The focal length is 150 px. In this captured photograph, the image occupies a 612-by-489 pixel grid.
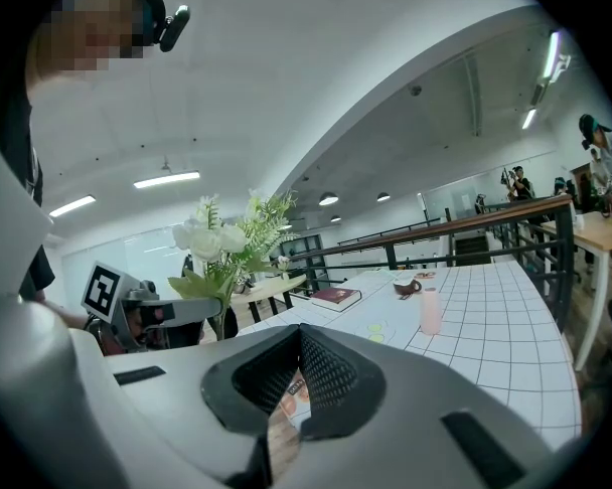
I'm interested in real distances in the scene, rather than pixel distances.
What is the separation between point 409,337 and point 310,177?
438.8cm

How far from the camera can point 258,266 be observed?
0.195 meters

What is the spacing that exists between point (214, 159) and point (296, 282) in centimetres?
315.1

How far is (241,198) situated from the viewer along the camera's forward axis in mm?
3655

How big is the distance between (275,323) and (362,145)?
4.036 meters

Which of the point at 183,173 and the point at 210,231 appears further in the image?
the point at 183,173

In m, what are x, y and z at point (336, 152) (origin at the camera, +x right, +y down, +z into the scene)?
(0.745, -2.210, 3.309)

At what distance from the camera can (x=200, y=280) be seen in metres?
0.168

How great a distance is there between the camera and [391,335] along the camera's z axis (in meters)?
0.369

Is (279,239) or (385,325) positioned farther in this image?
(385,325)

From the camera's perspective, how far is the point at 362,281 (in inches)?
37.73

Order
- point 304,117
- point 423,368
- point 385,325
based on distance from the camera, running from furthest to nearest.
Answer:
point 304,117, point 385,325, point 423,368

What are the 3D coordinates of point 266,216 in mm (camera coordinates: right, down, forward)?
(-53, -37, 197)

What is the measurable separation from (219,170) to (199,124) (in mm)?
1259

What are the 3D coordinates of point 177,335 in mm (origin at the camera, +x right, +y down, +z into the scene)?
(-185, 132, 158)

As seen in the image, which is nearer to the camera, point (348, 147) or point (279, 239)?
point (279, 239)

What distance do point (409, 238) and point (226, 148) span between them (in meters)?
3.422

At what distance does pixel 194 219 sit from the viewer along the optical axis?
16.1cm

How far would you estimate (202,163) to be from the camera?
8.884ft

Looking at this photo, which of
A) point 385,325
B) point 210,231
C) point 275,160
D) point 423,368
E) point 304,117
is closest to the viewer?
point 423,368

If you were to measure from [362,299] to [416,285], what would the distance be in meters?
0.250

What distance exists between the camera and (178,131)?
1.825m

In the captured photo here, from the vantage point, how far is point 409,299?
0.537 meters
